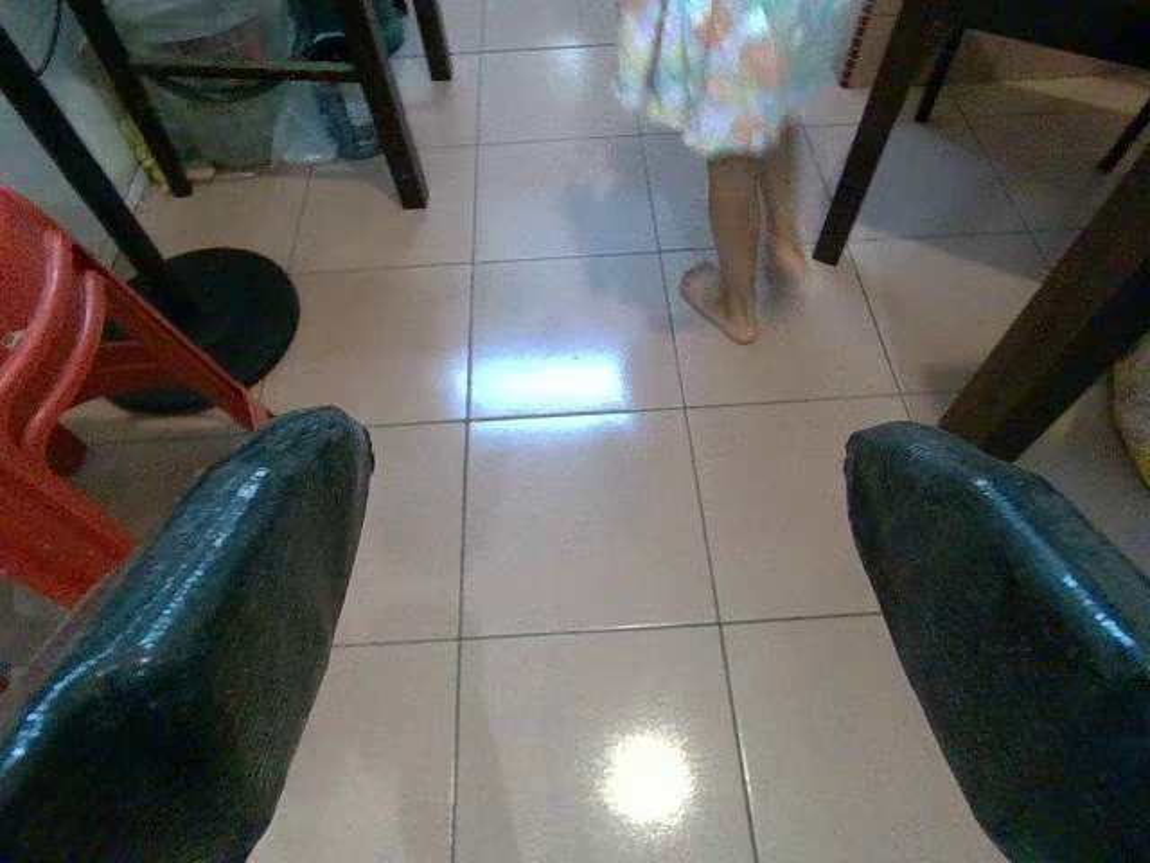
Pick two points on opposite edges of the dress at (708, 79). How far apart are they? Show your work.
Physical span ≈ 19.8 cm
Edge pixels: (619, 79), (827, 79)
Span in pixels = 827 - 619 = 208 px
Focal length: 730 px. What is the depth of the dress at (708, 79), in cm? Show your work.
Depth = focal length * physical span / span in pixels = 730 * 19.8 / 208 = 69.5 cm
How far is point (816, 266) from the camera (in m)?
1.012
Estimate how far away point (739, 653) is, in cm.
75.0
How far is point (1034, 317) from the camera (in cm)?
64.3
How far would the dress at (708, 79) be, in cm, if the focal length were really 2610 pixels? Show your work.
Depth = focal length * physical span / span in pixels = 2610 * 19.8 / 208 = 248.5 cm
